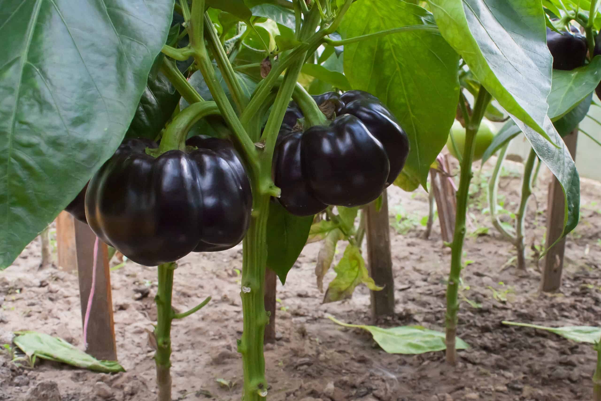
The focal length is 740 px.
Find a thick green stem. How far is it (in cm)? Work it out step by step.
Location: (460, 221)
Opposite edges: (448, 360), (481, 88)
Apparent size = sqrt((481 - 448)^2 + (360 - 88)^2) = 274 px
True size: about 25.5 cm
Depth = focal length * true size / apparent size = 740 * 25.5 / 274 = 68.9 cm
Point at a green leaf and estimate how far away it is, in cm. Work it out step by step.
Location: (406, 338)
Opposite edges: (328, 316), (467, 347)
Apparent size = sqrt((467 - 328)^2 + (347 - 316)^2) = 142 px
True size: about 14.9 cm
Depth = focal length * true size / apparent size = 740 * 14.9 / 142 = 77.6 cm
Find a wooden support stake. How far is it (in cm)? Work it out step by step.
Location: (556, 227)
Opposite edges: (548, 291), (576, 127)
Apparent size = sqrt((576 - 548)^2 + (291 - 127)^2) = 166 px
True size: about 20.3 cm
Depth = focal length * true size / apparent size = 740 * 20.3 / 166 = 90.5 cm
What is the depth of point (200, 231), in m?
0.45
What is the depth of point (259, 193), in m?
0.47
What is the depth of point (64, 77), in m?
0.38
